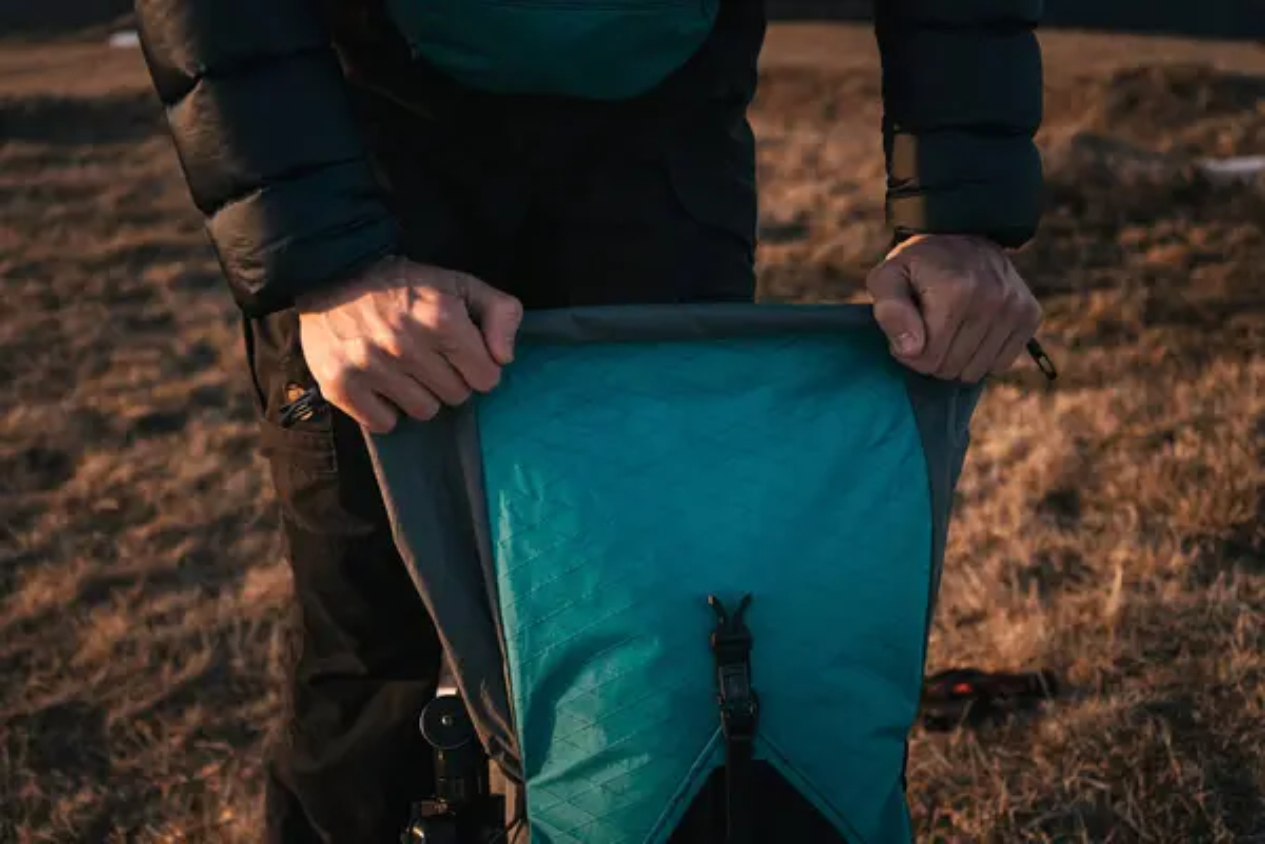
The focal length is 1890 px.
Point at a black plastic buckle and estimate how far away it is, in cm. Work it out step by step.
Pixel: (734, 669)
Opposite edges: (717, 598), (741, 737)
Size in the image = sqrt((741 - 717)^2 + (737 - 598)^2) = 141 px
Actual size: about 7.5 cm
Depth = focal length * actual size / size in the image = 1890 * 7.5 / 141 = 100.5 cm
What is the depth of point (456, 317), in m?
1.006
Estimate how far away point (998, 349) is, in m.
1.085
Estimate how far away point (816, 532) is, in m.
1.040
